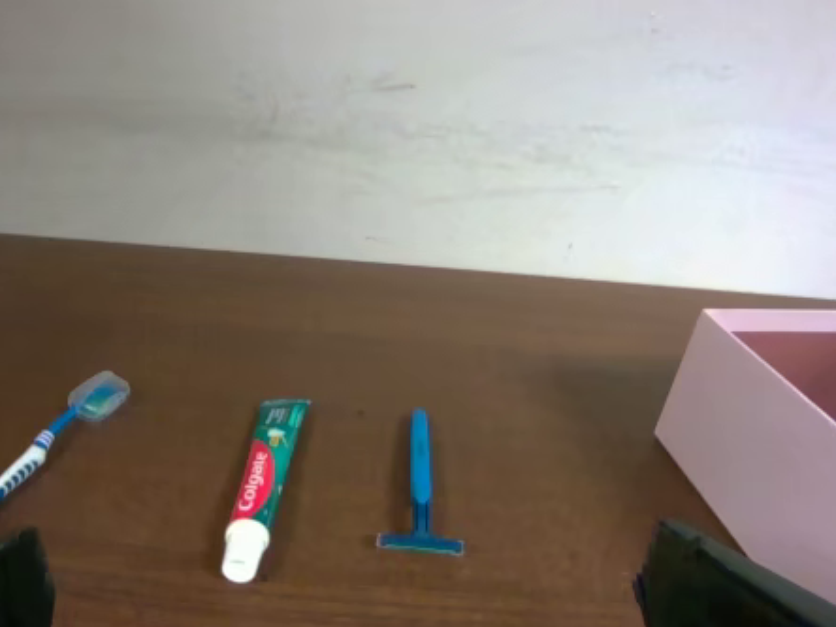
**Question:** Rotating the picture 90 degrees counterclockwise, which would sit farther left, the toothpaste tube or the cap located at x=247, y=537?
**Answer:** The toothpaste tube

**Question:** For the toothpaste tube to come early in a sideways sweep across the picture, which side should the sweep start on, left or right?
**Answer:** Left

**Question:** Hit the toothpaste tube sideways toward the farthest side edge of the frame. Which way is that, left or right?
**Answer:** Right

